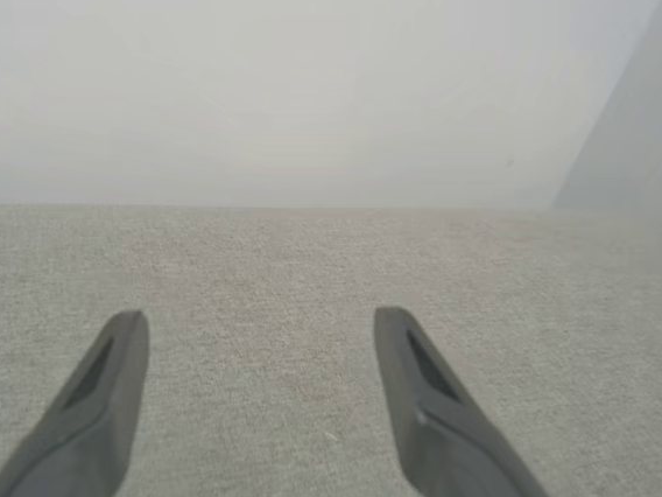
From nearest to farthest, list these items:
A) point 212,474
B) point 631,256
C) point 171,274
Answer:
point 212,474 → point 171,274 → point 631,256

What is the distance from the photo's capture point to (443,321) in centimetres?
27.2

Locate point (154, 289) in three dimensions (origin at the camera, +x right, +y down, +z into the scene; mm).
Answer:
(-81, 19, 253)

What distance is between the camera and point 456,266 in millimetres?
316

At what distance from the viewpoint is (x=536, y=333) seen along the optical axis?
278mm

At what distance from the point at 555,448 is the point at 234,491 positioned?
0.400 ft

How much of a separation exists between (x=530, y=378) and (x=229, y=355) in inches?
5.02

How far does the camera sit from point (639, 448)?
0.767 ft

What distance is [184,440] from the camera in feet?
0.633

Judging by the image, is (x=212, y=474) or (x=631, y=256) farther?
(x=631, y=256)

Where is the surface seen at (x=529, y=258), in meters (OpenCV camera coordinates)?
(0.112, 0.006, 0.338)

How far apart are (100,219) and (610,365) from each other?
0.845ft

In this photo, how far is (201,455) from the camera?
19.0 centimetres

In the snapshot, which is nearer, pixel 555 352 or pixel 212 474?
pixel 212 474

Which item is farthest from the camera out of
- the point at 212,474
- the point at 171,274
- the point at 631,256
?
the point at 631,256

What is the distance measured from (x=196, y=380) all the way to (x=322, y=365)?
0.051 meters

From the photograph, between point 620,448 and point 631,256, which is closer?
point 620,448

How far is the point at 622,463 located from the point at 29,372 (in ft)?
0.739

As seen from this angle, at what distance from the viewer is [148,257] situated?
0.274 metres

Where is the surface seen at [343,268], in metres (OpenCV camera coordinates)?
(0.005, 0.011, 0.294)

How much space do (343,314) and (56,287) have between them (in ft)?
0.425

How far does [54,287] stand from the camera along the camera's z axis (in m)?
0.243

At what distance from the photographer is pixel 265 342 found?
0.783ft
